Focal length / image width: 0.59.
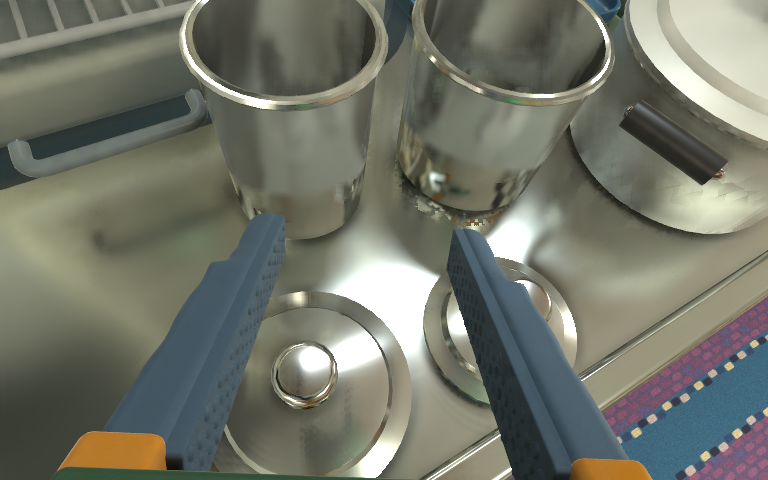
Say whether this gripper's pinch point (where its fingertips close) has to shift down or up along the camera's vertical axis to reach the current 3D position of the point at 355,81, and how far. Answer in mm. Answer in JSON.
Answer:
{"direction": "up", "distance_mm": 71}

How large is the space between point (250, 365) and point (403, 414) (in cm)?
8.7

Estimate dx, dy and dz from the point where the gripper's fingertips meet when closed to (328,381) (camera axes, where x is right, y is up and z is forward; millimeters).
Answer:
(-20, -66, 51)

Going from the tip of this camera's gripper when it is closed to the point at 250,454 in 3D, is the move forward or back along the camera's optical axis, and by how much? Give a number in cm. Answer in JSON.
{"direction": "forward", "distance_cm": 6.2}

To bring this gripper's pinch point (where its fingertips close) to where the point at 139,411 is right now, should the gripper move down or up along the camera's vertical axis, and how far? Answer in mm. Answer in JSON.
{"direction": "down", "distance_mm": 28}

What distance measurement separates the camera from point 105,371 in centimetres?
25.9

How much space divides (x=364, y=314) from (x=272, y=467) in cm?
9.5

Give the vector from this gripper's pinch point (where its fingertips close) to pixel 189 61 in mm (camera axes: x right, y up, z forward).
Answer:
(-79, 78, 33)

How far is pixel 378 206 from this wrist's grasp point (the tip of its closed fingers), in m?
0.164

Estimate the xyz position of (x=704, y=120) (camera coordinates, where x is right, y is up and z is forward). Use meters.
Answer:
(0.184, 0.069, 0.266)

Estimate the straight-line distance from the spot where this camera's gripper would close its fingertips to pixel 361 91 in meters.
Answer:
0.084

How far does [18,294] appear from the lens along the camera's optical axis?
27.4 centimetres

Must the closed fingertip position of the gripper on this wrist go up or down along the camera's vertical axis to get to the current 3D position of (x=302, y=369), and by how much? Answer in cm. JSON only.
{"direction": "down", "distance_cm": 6.1}

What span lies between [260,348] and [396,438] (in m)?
0.088

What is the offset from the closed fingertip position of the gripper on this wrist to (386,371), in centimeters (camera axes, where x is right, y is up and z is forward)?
(0.7, -7.2, 8.8)

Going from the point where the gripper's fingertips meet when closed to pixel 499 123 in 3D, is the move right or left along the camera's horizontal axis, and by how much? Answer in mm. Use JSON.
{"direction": "right", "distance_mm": 68}

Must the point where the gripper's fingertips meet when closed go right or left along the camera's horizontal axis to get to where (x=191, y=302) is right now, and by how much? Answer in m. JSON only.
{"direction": "left", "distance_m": 0.039}

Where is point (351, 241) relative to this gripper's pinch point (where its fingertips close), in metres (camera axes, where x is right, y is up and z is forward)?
(-0.016, 0.000, 0.146)

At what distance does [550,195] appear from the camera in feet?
1.150

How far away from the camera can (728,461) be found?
109.1 cm
